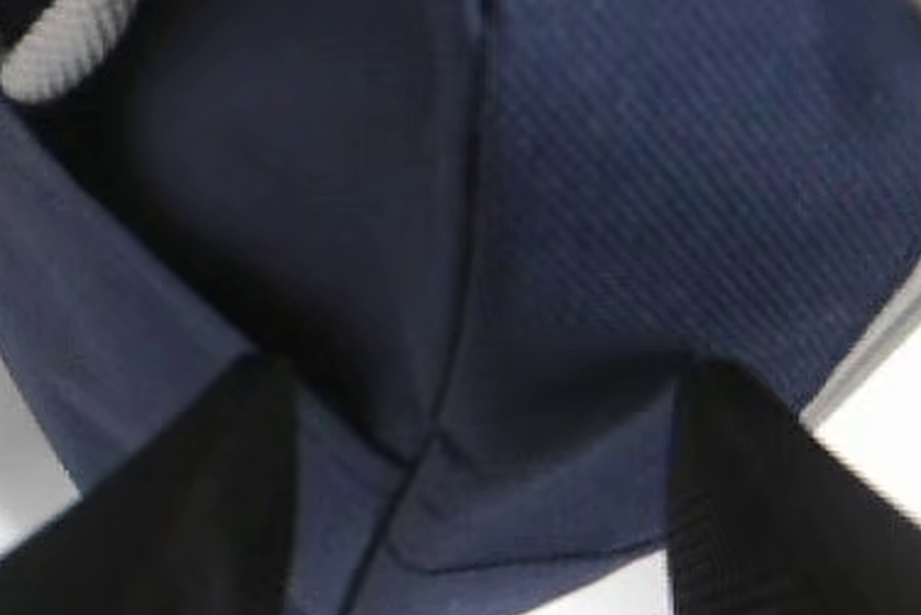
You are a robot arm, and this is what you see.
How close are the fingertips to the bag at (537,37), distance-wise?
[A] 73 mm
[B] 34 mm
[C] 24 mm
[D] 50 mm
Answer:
[D]
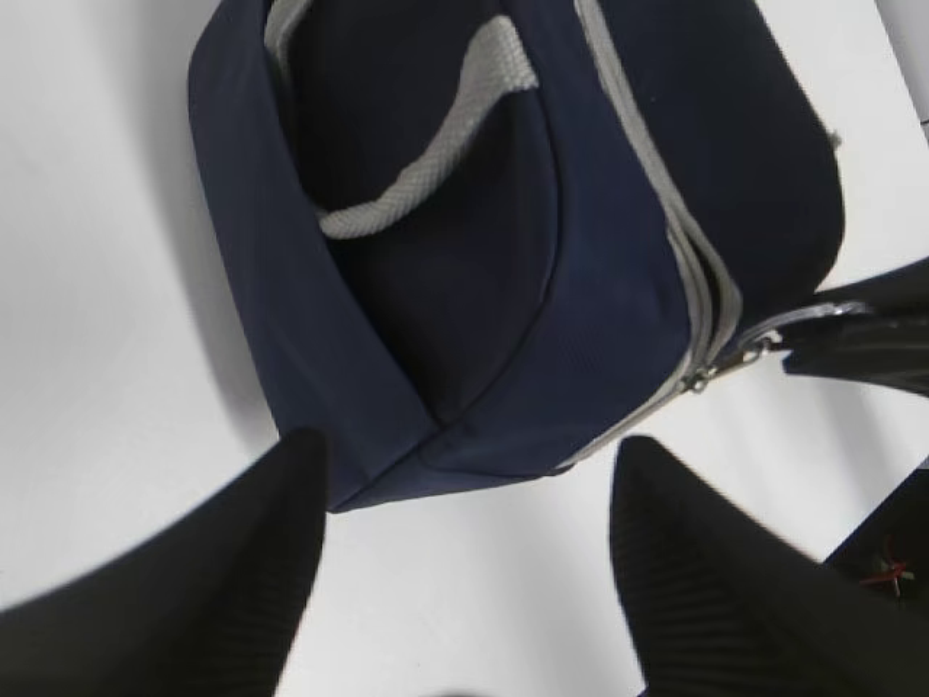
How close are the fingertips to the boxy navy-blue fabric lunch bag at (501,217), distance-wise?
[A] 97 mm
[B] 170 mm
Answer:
[A]
